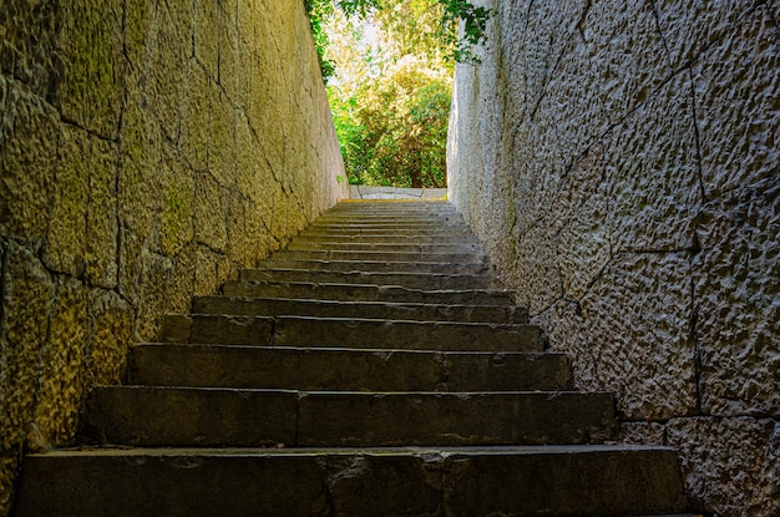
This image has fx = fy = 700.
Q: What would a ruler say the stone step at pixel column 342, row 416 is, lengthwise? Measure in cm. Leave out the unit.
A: 168
